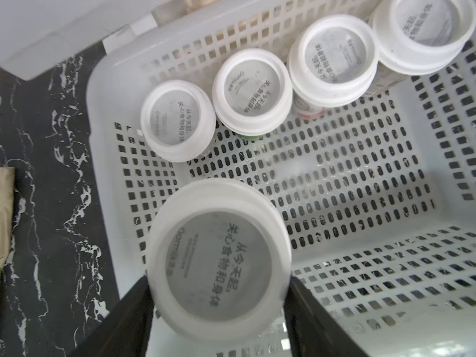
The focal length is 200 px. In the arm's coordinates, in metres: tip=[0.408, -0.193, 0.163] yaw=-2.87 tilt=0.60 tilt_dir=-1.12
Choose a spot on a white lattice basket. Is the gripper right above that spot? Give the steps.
White lattice basket: pixel (385, 181)
Spot straight below the gripper: (220, 287)
Offset right in the picture ~ 0.170 m
Offset up in the picture ~ 0.058 m
Picture right, in the arm's axes = (cos(yaw), sin(yaw)) = (cos(-2.87), sin(-2.87)) = (-0.963, -0.268)
Picture up, in the arm's axes = (-sin(yaw), cos(yaw)) = (0.268, -0.963)
Move = offset right * picture right + offset up * picture up = 0.170 * (-0.963, -0.268) + 0.058 * (0.268, -0.963) = (-0.148, -0.101) m
New position = tip + move = (0.408, -0.193) + (-0.148, -0.101) = (0.260, -0.294) m
Length of the move = sqrt((-0.148)**2 + (-0.101)**2) = 0.179 m
Lined up (within 0.02 m)? 0.179 >= 0.02, so no
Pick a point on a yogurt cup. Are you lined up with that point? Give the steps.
Yogurt cup: pixel (177, 112)
Spot straight below the gripper: (220, 287)
Offset right in the picture ~ -0.050 m
Offset up in the picture ~ 0.116 m
Picture right, in the arm's axes = (cos(yaw), sin(yaw)) = (cos(-2.87), sin(-2.87)) = (-0.963, -0.268)
Picture up, in the arm's axes = (-sin(yaw), cos(yaw)) = (0.268, -0.963)
Move = offset right * picture right + offset up * picture up = -0.050 * (-0.963, -0.268) + 0.116 * (0.268, -0.963) = (0.079, -0.098) m
New position = tip + move = (0.408, -0.193) + (0.079, -0.098) = (0.487, -0.291) m
Length of the move = sqrt(0.079**2 + (-0.098)**2) = 0.126 m
Lined up (within 0.02 m)? 0.126 >= 0.02, so no
